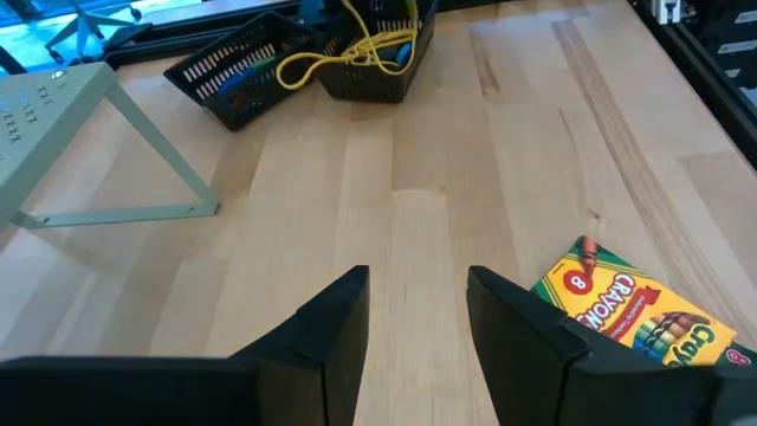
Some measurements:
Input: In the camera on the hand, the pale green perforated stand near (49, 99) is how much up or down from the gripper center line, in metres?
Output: 0.04 up
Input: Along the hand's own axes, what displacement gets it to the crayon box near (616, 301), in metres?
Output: 0.14 to the right, 0.08 down, 0.11 forward
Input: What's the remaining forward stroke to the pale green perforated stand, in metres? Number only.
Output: 0.15
